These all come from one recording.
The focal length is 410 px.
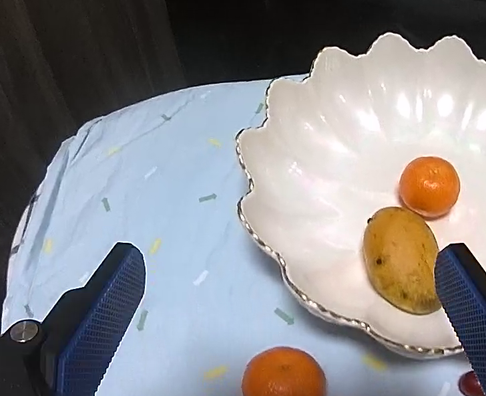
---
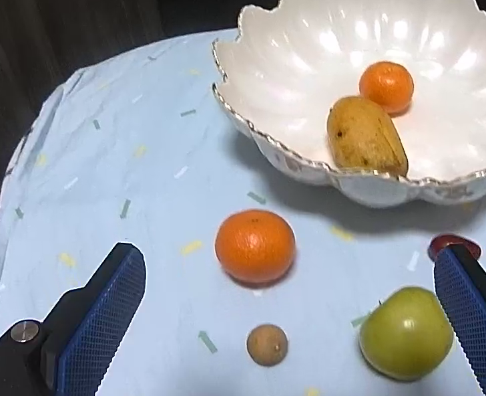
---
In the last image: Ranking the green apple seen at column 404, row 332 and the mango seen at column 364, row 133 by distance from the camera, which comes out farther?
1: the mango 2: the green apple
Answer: 1: the mango
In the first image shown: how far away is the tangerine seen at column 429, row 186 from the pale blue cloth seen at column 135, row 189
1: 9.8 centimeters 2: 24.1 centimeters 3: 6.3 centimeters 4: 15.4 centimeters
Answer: 2: 24.1 centimeters
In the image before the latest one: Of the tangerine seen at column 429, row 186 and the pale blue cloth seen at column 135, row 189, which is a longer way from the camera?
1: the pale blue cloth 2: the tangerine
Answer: 1: the pale blue cloth
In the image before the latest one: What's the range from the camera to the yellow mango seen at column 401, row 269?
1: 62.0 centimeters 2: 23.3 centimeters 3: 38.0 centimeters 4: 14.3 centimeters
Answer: 2: 23.3 centimeters
